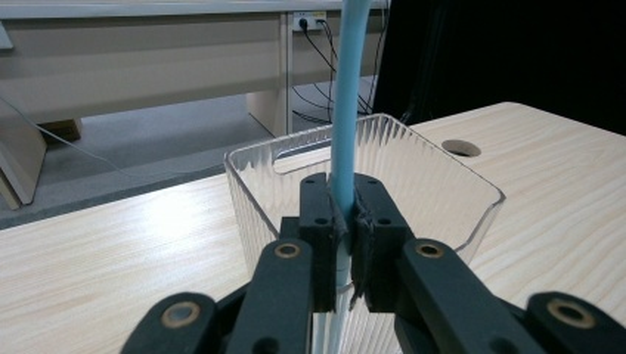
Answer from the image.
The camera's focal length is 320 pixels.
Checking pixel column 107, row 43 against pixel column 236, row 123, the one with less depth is pixel column 107, row 43.
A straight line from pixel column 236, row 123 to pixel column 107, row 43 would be 0.955m long.
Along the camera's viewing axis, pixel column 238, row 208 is 0.168m out.
